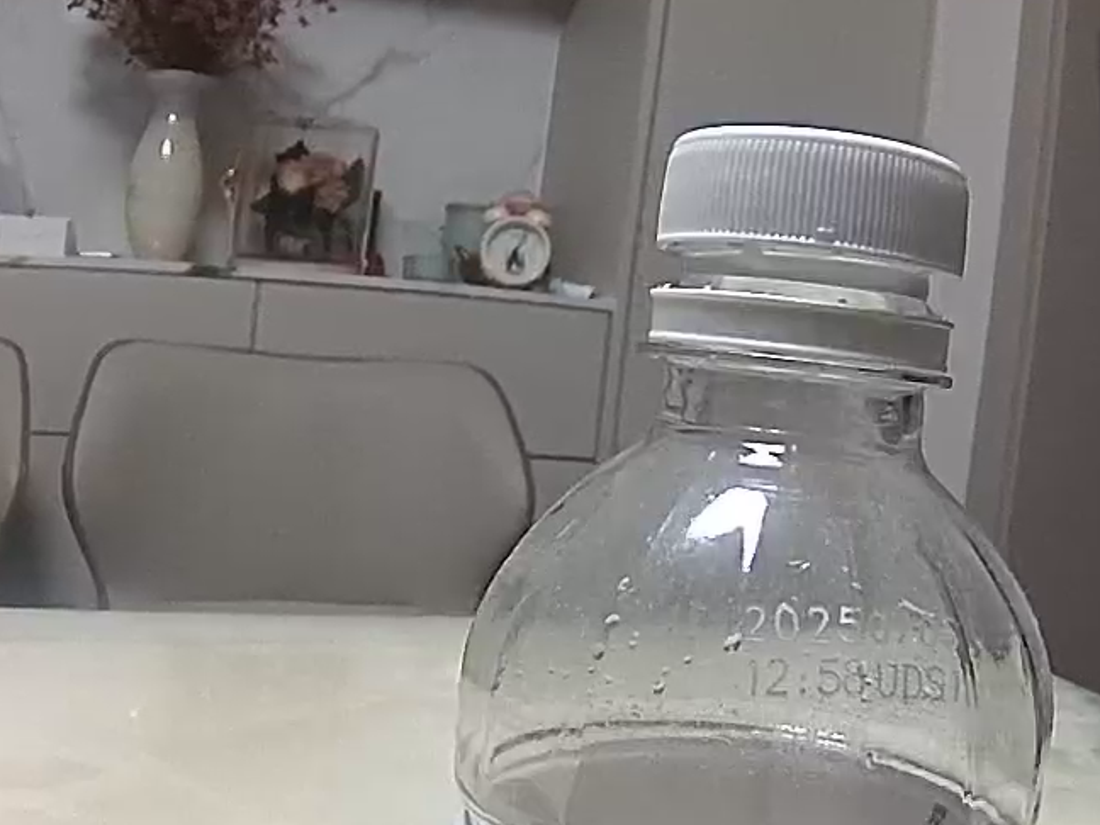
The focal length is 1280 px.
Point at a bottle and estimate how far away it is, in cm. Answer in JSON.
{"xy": [744, 776], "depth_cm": 9.8}
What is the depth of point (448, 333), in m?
1.389
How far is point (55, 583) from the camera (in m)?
1.204
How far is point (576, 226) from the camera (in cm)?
160.0
